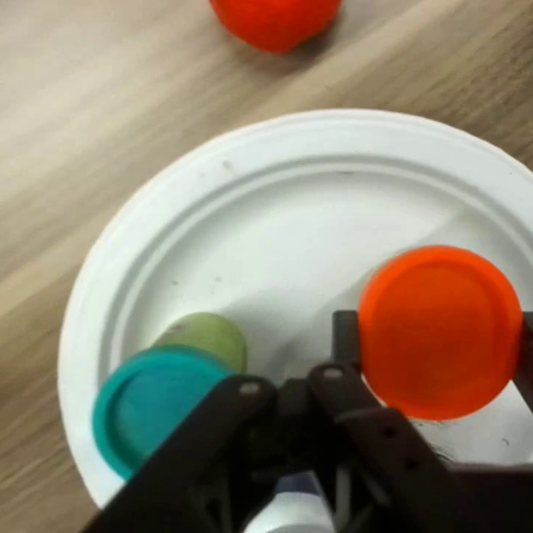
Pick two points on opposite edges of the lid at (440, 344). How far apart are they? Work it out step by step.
Real size ≈ 5.2 cm
Endpoints: (440, 246), (440, 419)
Size in pixels = 419 - 246 = 173 px
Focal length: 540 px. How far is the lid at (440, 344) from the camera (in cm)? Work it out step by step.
Depth = focal length * real size / size in pixels = 540 * 5.2 / 173 = 16.2 cm
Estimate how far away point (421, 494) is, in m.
0.08
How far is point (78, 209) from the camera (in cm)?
20.7
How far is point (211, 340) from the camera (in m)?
0.19
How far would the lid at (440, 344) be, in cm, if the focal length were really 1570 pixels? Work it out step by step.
Depth = focal length * real size / size in pixels = 1570 * 5.2 / 173 = 47.2 cm
